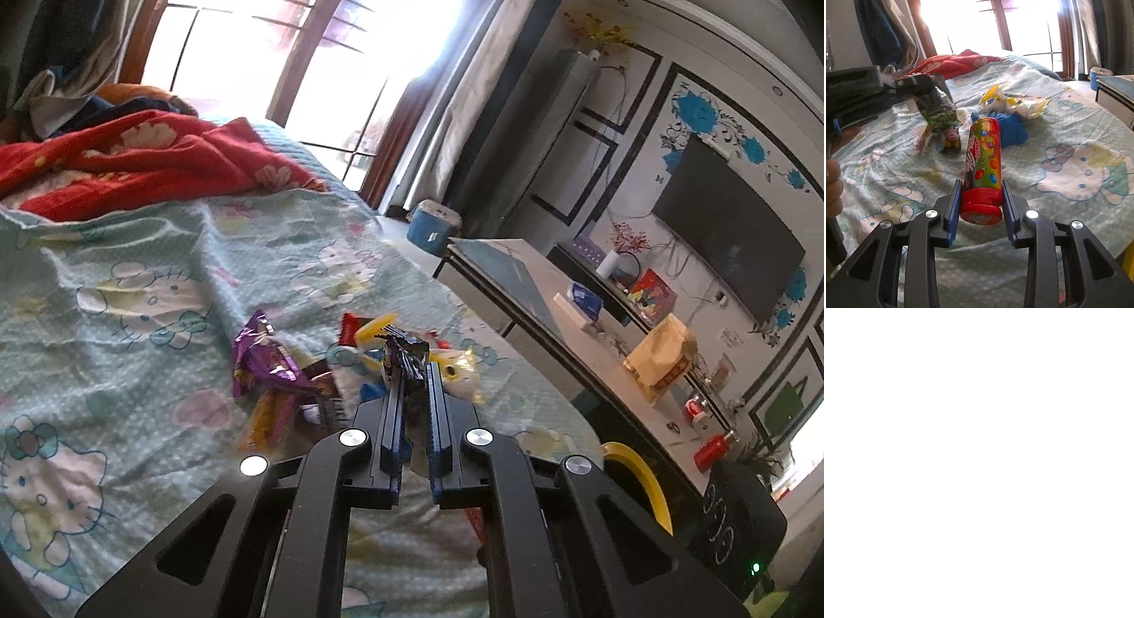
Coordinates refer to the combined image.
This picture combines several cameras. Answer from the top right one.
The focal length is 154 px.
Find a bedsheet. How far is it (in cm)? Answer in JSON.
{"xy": [1070, 123], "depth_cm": 19.2}
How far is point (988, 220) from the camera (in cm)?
9.8
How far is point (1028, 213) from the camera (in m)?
0.077
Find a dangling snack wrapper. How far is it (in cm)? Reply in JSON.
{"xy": [937, 108], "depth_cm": 14.0}
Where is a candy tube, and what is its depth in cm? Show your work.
Position in the image: (984, 163)
Edges: (965, 169), (1001, 172)
Apparent span = √((1001 − 965)² + (172 − 169)²) = 36 px
True span ≈ 2.8 cm
Depth = focal length × true span ÷ apparent span = 154 × 2.8 ÷ 36 = 12.0 cm
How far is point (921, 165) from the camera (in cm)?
19.5
